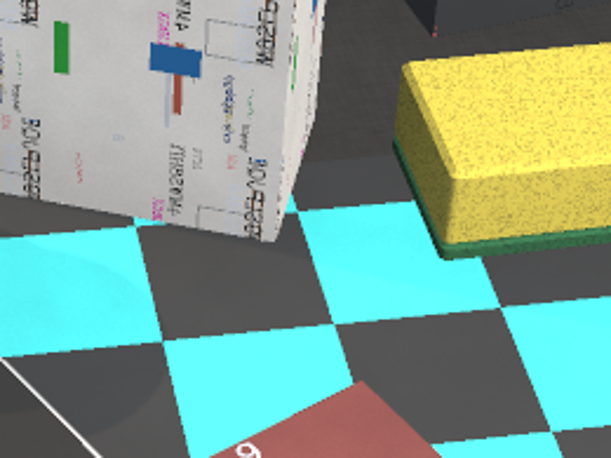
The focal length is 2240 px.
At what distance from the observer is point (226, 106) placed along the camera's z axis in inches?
25.45

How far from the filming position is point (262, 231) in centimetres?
67.5

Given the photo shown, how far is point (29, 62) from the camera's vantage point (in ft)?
2.132

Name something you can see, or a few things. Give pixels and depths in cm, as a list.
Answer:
- sponge (546, 146): 66.5 cm

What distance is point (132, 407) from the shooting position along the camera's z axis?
62.2cm
